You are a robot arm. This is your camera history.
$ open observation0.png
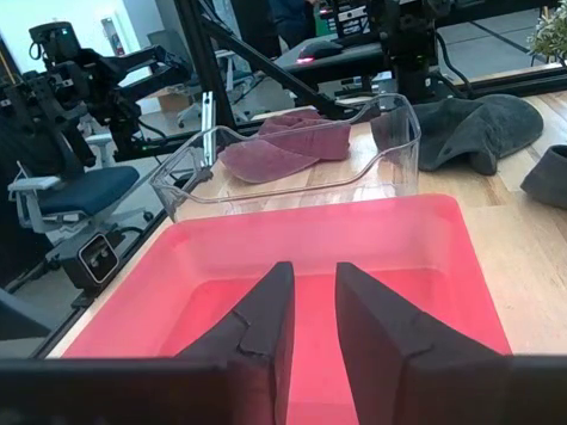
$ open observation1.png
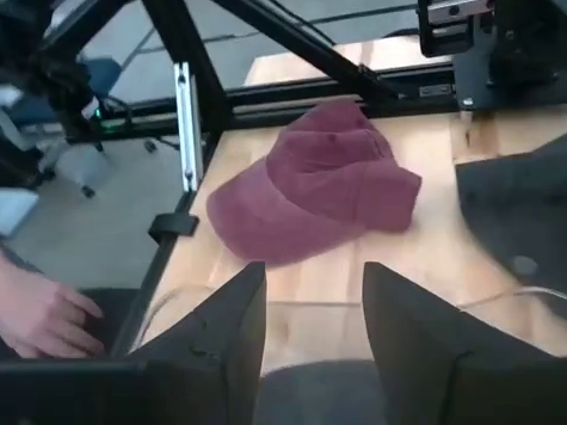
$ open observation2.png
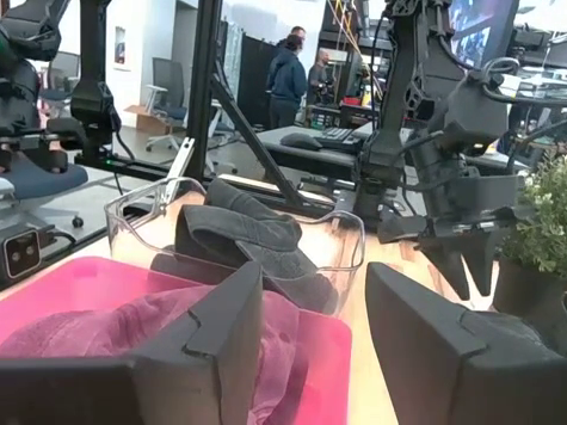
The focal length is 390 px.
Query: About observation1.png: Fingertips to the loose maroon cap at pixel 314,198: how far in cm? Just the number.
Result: 26
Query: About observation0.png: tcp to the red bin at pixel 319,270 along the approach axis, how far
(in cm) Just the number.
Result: 23
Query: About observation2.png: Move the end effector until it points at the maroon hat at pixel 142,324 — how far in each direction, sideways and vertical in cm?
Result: 11 left; 12 down
